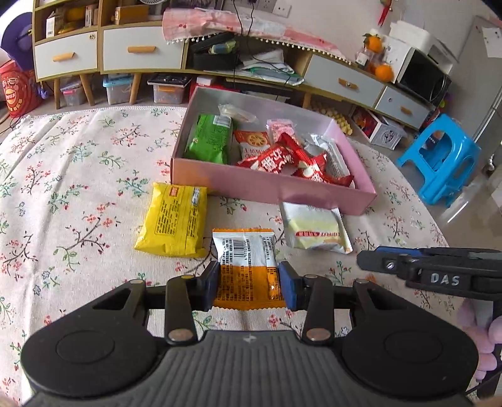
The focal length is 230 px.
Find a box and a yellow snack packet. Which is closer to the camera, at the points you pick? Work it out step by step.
Box: at (231, 181), depth ≈ 24.1 cm
Yellow snack packet: at (173, 226), depth ≈ 19.6 cm
Comparison: 19.6 < 24.1
Closer to the camera: yellow snack packet
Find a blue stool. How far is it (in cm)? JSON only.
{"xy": [447, 166], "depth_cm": 87.9}
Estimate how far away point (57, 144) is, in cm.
24.6
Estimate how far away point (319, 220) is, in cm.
25.4
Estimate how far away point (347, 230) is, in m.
0.28
